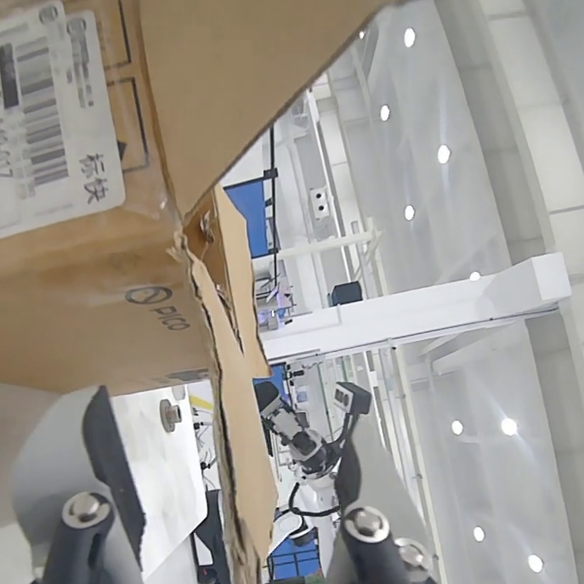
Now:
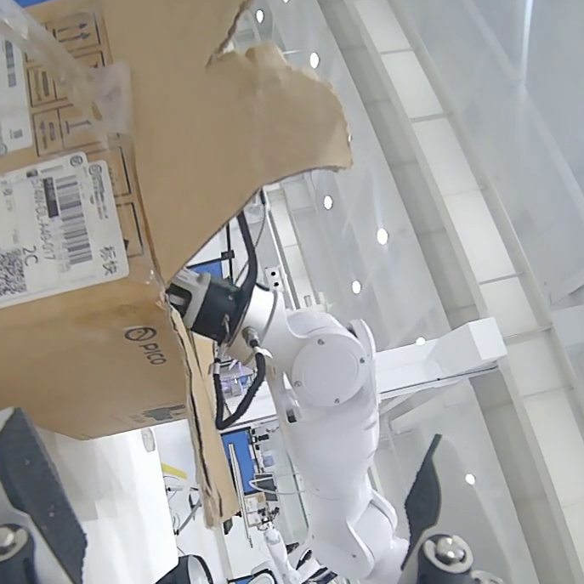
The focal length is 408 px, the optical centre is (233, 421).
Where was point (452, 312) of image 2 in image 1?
[515, 244]
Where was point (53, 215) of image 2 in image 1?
[10, 104]
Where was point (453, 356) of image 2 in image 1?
[510, 294]
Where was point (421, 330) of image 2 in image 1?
[477, 263]
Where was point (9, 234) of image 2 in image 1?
out of view
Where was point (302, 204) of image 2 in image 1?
[355, 115]
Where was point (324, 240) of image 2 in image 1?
[378, 157]
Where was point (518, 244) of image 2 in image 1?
out of view
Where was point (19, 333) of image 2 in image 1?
out of view
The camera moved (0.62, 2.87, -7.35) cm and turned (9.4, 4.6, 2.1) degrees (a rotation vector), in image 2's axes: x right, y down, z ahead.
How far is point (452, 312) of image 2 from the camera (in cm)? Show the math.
Match in image 1: (515, 244)
Lens distortion: too large to triangulate
Estimated depth ~ 536.6 cm
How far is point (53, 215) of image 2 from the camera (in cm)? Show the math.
Match in image 1: (10, 104)
Lens distortion: too large to triangulate
Estimated depth ~ 21.6 cm
